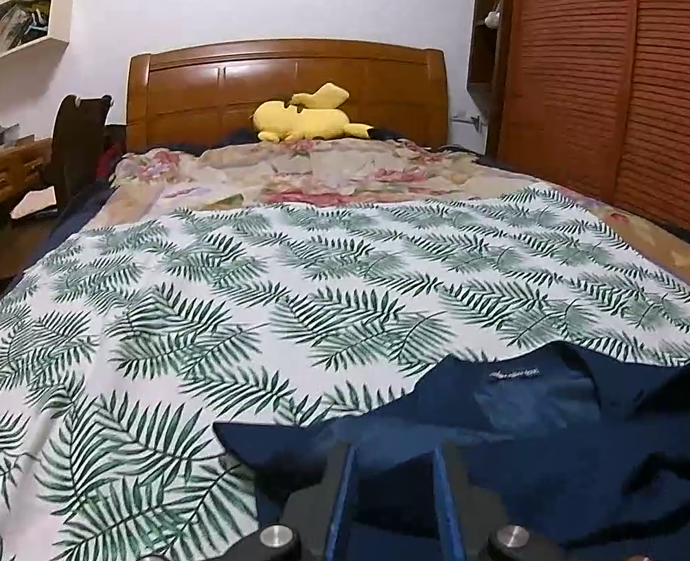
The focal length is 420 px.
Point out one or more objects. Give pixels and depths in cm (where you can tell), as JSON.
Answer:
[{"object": "wooden headboard", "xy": [285, 75], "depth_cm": 169.4}, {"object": "yellow plush toy", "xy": [301, 120], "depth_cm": 160.5}, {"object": "large navy blue shirt", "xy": [573, 440]}]

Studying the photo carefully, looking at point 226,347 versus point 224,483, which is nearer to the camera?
point 224,483

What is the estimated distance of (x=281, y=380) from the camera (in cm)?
36.9

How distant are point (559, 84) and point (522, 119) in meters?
0.26

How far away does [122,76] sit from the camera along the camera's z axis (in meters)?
1.58

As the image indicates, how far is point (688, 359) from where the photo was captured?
1.264 feet

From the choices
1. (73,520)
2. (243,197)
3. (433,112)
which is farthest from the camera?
(433,112)

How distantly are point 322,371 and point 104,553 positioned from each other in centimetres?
24.7

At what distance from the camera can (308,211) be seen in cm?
88.3

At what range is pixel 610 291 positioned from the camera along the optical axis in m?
0.55

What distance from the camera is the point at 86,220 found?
94.4 cm

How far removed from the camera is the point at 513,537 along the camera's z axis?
2.62 inches

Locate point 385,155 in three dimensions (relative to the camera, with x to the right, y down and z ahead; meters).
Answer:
(0.138, -0.460, 1.497)

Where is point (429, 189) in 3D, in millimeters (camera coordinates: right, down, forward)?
(222, -250, 1113)

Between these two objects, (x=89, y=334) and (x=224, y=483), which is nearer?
(x=224, y=483)

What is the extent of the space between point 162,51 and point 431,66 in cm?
126.3

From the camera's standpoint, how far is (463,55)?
191.1cm

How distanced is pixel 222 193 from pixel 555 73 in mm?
1207
